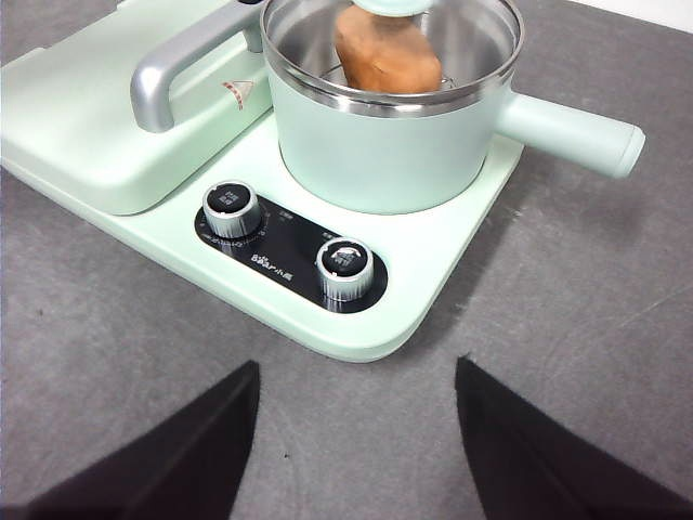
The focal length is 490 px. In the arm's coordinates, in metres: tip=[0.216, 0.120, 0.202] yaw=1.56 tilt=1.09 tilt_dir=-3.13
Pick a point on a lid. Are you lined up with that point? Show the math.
Lid: pixel (73, 135)
Where the gripper would land if lowered vertically: below the image
Error right in the image ≈ -0.189 m
Error up in the image ≈ 0.211 m
Image right, in the arm's axes = (cos(yaw), sin(yaw)) = (cos(1.56), sin(1.56)) = (0.011, 1.000)
Image up, in the arm's axes = (-sin(yaw), cos(yaw)) = (-1.000, 0.011)
Move = error right × image right + error up × image up = -0.189 × (0.011, 1.000) + 0.211 × (-1.000, 0.011) = (-0.213, -0.187) m
New position = tip + move = (0.216, 0.120) + (-0.213, -0.187) = (0.003, -0.067) m
Distance to move = √((-0.213)² + (-0.187)²) = 0.283 m
Lined up (within 0.02 m)? 0.283 ≥ 0.02, so no
